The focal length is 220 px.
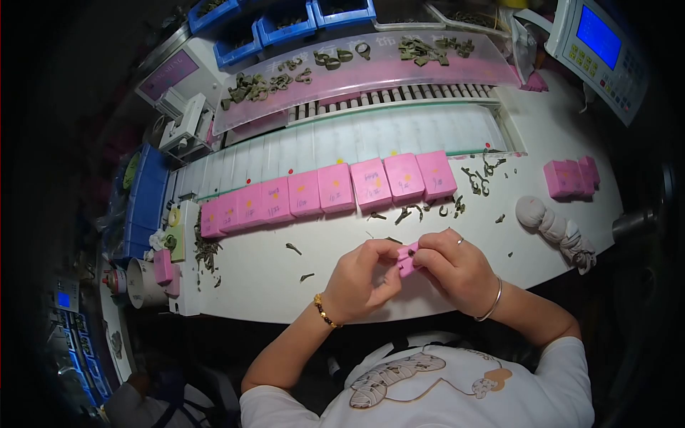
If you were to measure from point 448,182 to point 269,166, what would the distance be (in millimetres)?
328

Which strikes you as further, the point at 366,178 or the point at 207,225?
the point at 207,225

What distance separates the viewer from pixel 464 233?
32.1 cm

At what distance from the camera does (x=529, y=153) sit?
0.324 metres

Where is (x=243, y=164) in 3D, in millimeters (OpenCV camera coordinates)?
(-218, -108, 425)

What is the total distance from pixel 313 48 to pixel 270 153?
0.797 feet

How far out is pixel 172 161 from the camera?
1.723 feet

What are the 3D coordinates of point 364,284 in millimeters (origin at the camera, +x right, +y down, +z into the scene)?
(22, 80, 241)

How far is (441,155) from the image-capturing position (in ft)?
1.066

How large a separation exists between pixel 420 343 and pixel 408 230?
0.239 metres

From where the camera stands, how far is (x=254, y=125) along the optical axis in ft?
1.499

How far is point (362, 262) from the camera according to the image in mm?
239

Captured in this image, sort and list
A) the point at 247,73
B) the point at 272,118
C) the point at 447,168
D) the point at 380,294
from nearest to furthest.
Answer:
the point at 380,294 → the point at 447,168 → the point at 247,73 → the point at 272,118

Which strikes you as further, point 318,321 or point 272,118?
point 272,118

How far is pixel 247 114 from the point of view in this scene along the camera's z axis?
13.61 inches

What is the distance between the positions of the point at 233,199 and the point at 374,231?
0.270 metres

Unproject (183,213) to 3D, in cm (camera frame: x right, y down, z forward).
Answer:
(-35.8, -0.2, 39.0)

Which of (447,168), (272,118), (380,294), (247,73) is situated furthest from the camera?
(272,118)

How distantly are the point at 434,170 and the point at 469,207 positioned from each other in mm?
89

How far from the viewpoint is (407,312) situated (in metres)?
0.307

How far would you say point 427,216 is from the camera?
0.337 m

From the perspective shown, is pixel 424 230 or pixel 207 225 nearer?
pixel 424 230

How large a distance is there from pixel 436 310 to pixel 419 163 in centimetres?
23.6
